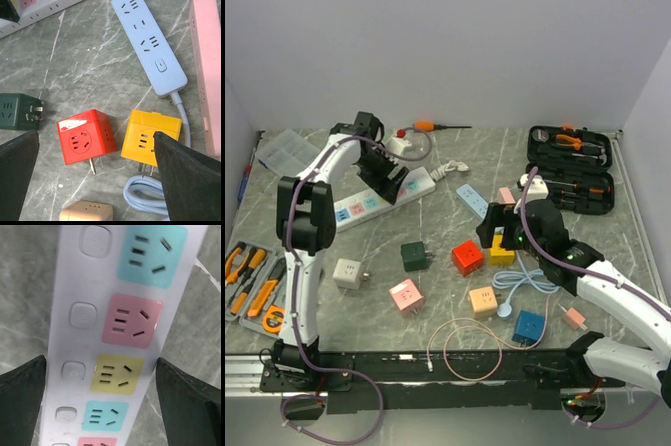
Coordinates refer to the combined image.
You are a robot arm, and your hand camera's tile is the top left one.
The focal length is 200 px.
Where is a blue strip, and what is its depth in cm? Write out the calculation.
Location: (150, 46)
Edge pixels: (135, 50), (163, 36)
Size in pixels = sqrt((163 - 135)^2 + (50 - 36)^2) = 31 px
Physical size: about 4.3 cm
Distance from the camera = focal length * physical size / size in pixels = 200 * 4.3 / 31 = 27.7 cm
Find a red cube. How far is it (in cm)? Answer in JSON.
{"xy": [86, 135], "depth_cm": 25.1}
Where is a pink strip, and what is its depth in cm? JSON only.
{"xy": [213, 83], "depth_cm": 23.2}
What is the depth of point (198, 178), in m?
0.078
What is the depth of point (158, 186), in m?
0.259
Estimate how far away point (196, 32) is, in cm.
25.2
